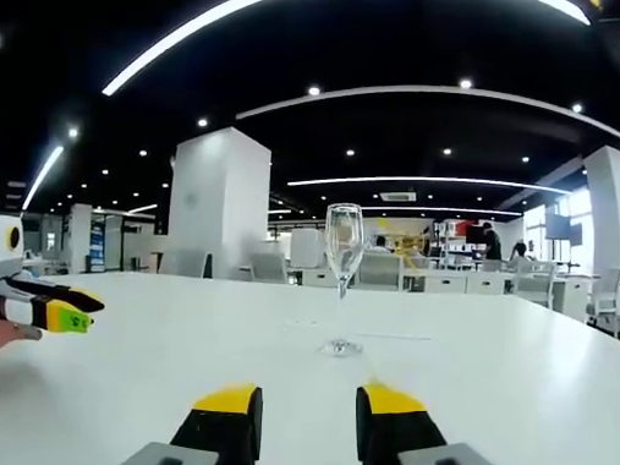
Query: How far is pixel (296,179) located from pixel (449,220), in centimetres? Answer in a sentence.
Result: Taking depth into account, pixel (296,179) and pixel (449,220) are 356.8 cm apart.
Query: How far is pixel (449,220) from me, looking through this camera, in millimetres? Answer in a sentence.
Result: The distance from the camera to pixel (449,220) is 5353 mm.
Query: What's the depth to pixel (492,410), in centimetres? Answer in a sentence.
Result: From the lens, pixel (492,410) is about 16.4 cm away.
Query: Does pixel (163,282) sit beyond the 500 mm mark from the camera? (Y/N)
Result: Y.
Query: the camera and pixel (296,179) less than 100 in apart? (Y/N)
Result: N.
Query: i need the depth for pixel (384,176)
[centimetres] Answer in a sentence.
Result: Pixel (384,176) is at a depth of 502.5 cm.
